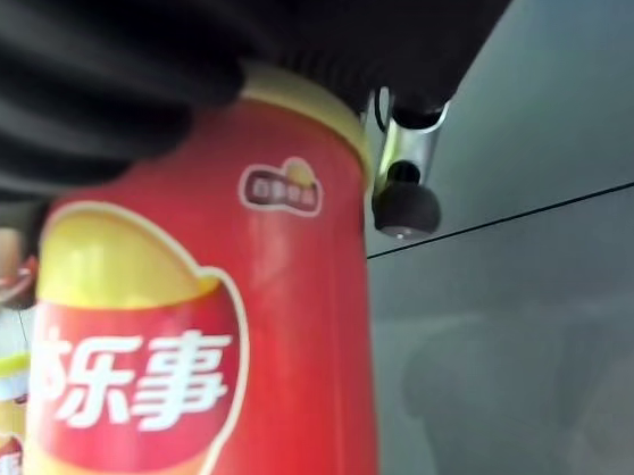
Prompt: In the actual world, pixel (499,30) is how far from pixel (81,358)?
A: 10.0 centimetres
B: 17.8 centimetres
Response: B

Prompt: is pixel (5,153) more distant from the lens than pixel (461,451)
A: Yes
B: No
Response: B

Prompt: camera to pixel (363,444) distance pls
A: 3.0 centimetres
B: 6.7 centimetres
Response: B

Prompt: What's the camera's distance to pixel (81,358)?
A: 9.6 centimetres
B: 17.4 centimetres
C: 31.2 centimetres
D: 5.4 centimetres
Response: D

